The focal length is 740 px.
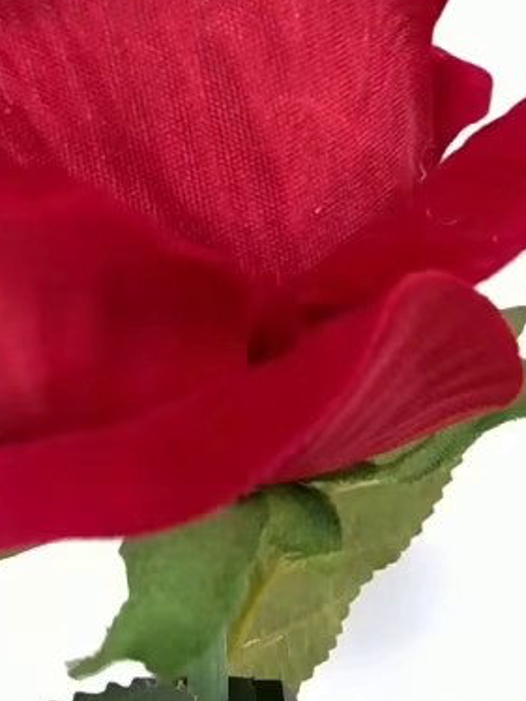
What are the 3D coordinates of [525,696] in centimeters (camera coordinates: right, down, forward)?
(7.9, 10.4, 22.8)

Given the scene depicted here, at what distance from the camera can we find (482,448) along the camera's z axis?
237mm

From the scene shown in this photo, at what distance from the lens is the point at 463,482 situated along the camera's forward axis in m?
0.23

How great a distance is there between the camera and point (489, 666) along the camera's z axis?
227 millimetres

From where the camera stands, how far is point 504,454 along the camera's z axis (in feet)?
0.78

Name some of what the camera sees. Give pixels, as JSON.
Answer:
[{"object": "red rose", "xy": [169, 186]}]

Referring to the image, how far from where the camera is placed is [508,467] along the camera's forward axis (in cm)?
23.8

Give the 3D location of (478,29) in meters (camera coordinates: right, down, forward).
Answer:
(0.076, -0.114, 0.261)

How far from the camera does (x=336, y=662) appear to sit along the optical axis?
0.718 feet

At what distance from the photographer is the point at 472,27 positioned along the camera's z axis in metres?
0.26

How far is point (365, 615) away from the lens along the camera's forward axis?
0.730 ft
